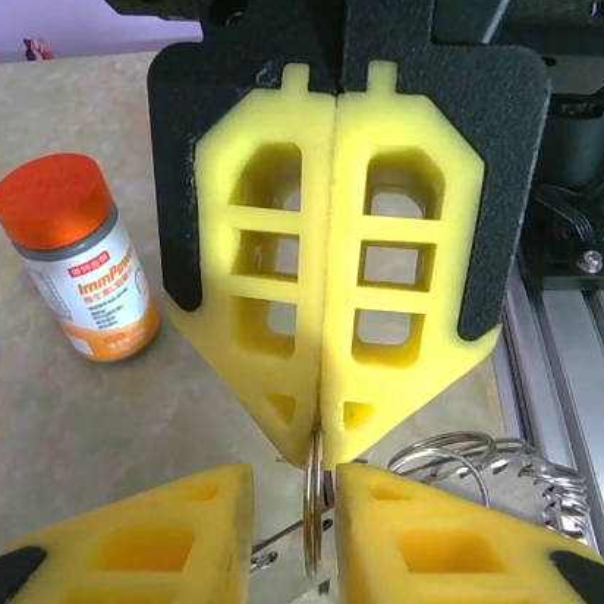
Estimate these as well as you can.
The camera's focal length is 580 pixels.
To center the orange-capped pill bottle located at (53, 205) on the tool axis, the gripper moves 10.8cm to the left and 2.5cm down.
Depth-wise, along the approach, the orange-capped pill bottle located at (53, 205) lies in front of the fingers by 16.7cm.
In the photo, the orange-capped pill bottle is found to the left of the gripper.
